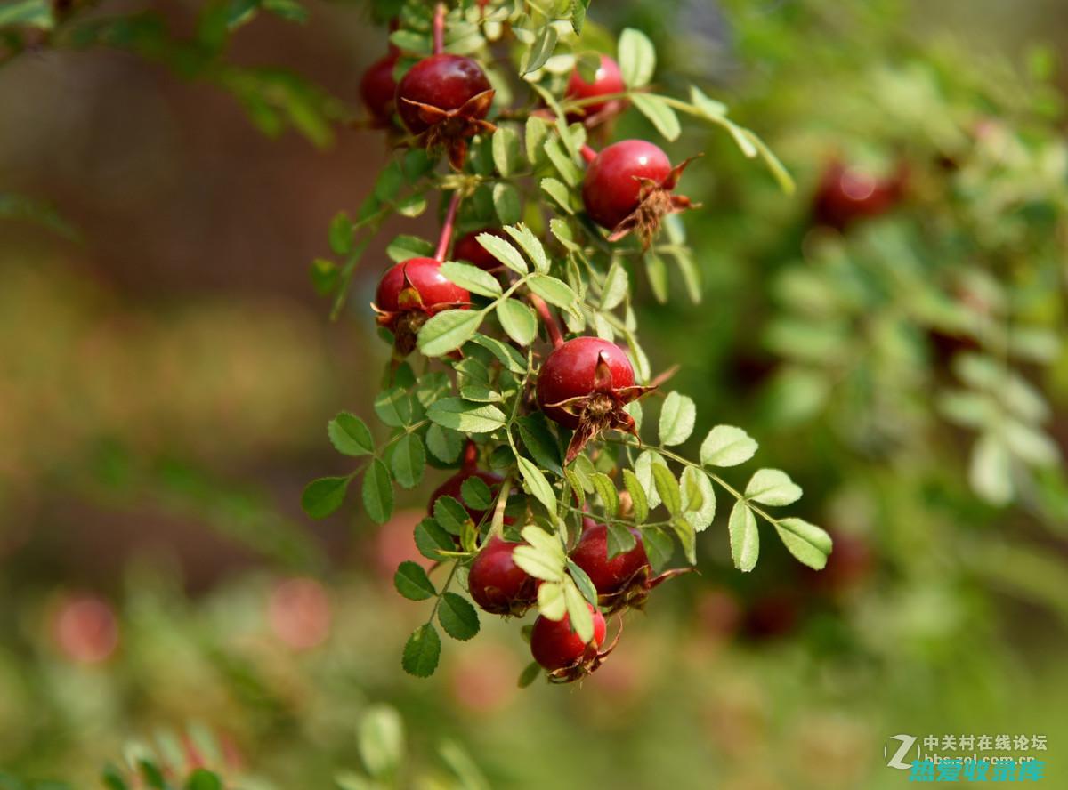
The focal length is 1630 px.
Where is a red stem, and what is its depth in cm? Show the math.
Position in the image: (448, 226)
Endpoints: (438, 260), (458, 190)
Apparent size = √((458 − 438)² + (260 − 190)²) = 73 px
True size ≈ 1.2 cm
Depth = focal length × true size ÷ apparent size = 1630 × 1.2 ÷ 73 = 26.8 cm
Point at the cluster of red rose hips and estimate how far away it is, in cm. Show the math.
Position in the image: (575, 362)
Endpoints: (436, 31), (586, 672)
Apparent size = √((586 − 436)² + (672 − 31)²) = 658 px
True size ≈ 10.1 cm
Depth = focal length × true size ÷ apparent size = 1630 × 10.1 ÷ 658 = 25.0 cm
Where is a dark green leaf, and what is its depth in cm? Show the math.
Position in the image: (465, 415)
Endpoints: (426, 410), (503, 421)
Apparent size = √((503 − 426)² + (421 − 410)²) = 78 px
True size ≈ 1.1 cm
Depth = focal length × true size ÷ apparent size = 1630 × 1.1 ÷ 78 = 23.0 cm
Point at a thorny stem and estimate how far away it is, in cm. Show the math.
Position in the image: (500, 509)
Endpoints: (488, 541), (509, 474)
Apparent size = √((509 − 488)² + (541 − 474)²) = 70 px
True size ≈ 1.0 cm
Depth = focal length × true size ÷ apparent size = 1630 × 1.0 ÷ 70 = 23.3 cm
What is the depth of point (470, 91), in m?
0.26
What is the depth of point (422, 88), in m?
0.26
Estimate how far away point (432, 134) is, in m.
0.26
